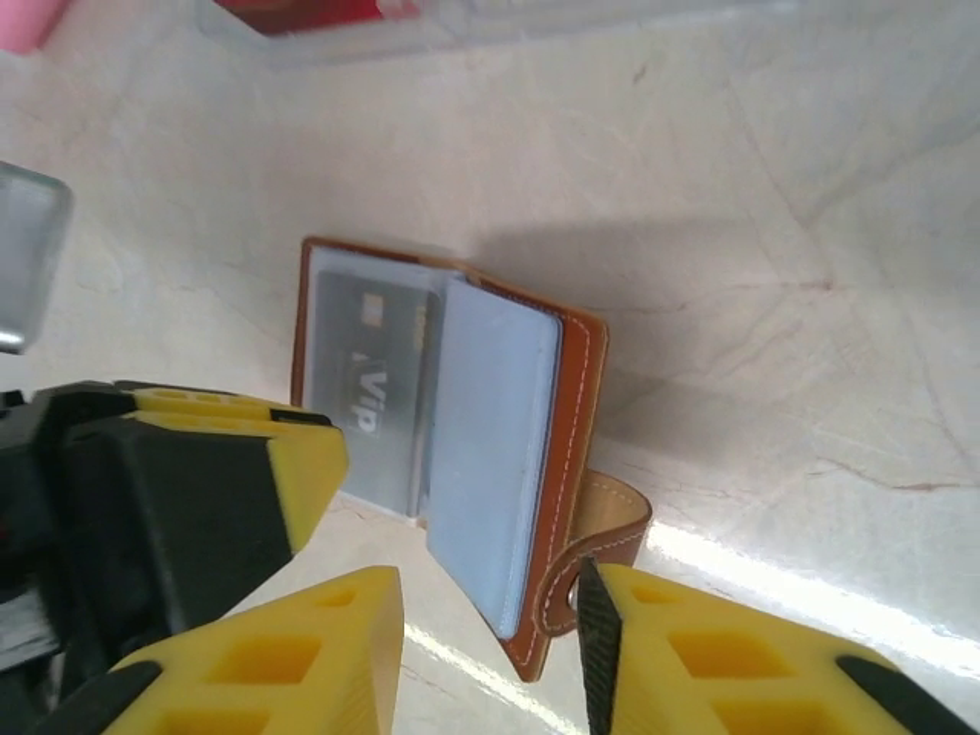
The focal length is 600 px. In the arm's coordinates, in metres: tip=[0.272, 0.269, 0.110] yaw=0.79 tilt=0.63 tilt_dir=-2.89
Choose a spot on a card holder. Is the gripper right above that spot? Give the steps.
Card holder: at (495, 478)
Spot straight below the gripper: (674, 443)
Error right in the image ≈ -0.040 m
Error up in the image ≈ -0.007 m
Image right, in the arm's axes = (cos(yaw), sin(yaw)) = (cos(0.79), sin(0.79)) = (0.704, 0.710)
Image up, in the arm's axes = (-sin(yaw), cos(yaw)) = (-0.710, 0.704)
Move = error right × image right + error up × image up = -0.040 × (0.704, 0.710) + (-0.007) × (-0.710, 0.704) = (-0.023, -0.033) m
Goal = tip + move = (0.272, 0.269) + (-0.023, -0.033) = (0.249, 0.236) m
Distance to move = √((-0.023)² + (-0.033)²) = 0.040 m
Lined up (within 0.02 m)? 0.040 ≥ 0.02, so no
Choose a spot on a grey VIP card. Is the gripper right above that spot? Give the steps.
Grey VIP card: at (372, 322)
Spot straight below the gripper: (674, 443)
Error right in the image ≈ -0.106 m
Error up in the image ≈ 0.033 m
Image right, in the arm's axes = (cos(yaw), sin(yaw)) = (cos(0.79), sin(0.79)) = (0.704, 0.710)
Image up, in the arm's axes = (-sin(yaw), cos(yaw)) = (-0.710, 0.704)
Move = error right × image right + error up × image up = -0.106 × (0.704, 0.710) + 0.033 × (-0.710, 0.704) = (-0.098, -0.052) m
Goal = tip + move = (0.272, 0.269) + (-0.098, -0.052) = (0.174, 0.217) m
Distance to move = √((-0.098)² + (-0.052)²) = 0.111 m
Lined up (within 0.02 m)? 0.111 ≥ 0.02, so no
